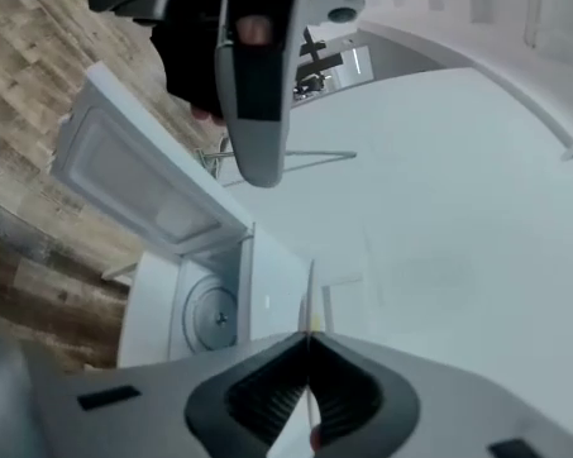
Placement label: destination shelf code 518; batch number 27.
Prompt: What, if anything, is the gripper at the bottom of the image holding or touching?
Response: The gripper appears to be holding a thin, pale, upright object between its jaws.

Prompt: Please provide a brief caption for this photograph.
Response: Gripper above an open white microwave

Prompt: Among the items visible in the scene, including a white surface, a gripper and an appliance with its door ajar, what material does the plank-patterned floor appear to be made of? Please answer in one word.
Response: Wood

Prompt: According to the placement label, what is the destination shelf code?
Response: Shelf code 518

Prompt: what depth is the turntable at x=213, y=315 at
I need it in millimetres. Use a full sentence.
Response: The turntable at x=213, y=315 appears at a camera distance of 472 mm.

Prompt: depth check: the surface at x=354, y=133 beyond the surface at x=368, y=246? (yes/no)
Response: Yes.

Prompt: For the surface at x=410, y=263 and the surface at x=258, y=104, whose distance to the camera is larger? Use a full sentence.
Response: Ranking the surface at x=410, y=263 and the surface at x=258, y=104 by depth, the farther comes out as the surface at x=410, y=263.

